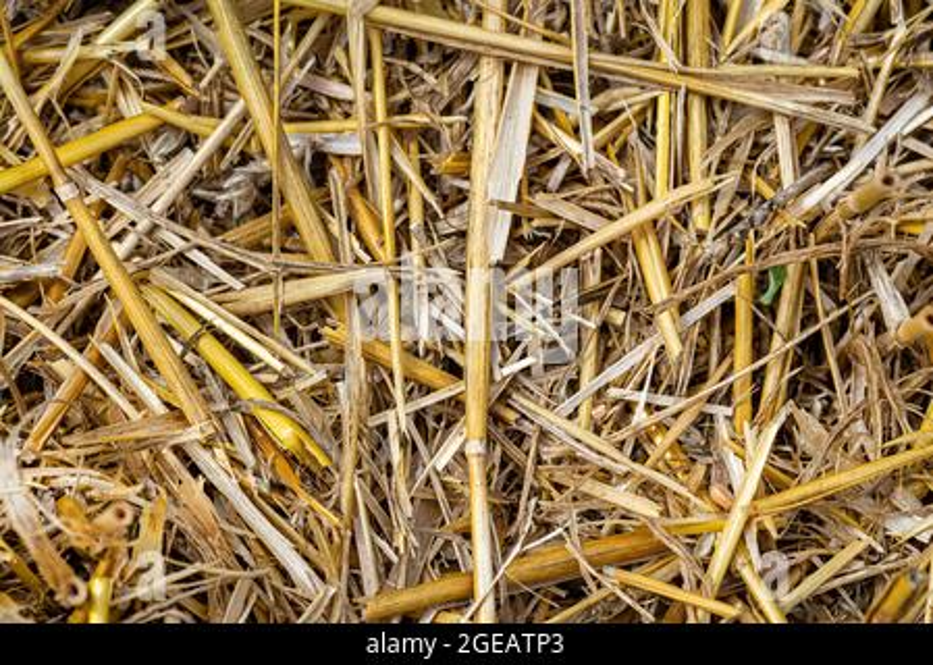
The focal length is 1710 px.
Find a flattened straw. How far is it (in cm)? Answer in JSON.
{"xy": [389, 237], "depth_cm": 35.6}
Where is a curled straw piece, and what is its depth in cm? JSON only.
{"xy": [237, 379], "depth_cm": 35.0}
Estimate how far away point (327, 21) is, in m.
0.367
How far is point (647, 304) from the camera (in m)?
0.355
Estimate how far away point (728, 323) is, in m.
0.360
